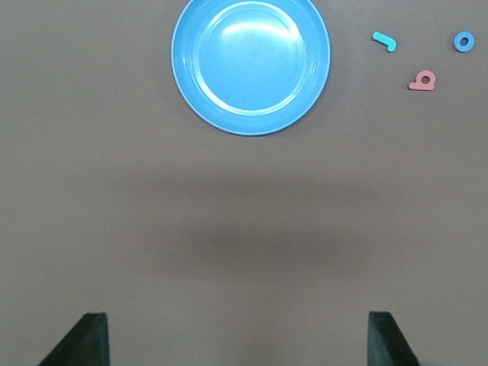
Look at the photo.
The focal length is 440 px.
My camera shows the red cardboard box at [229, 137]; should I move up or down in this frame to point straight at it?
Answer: No red cardboard box visible.
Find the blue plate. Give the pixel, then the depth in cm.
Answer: [250, 53], 56.3 centimetres
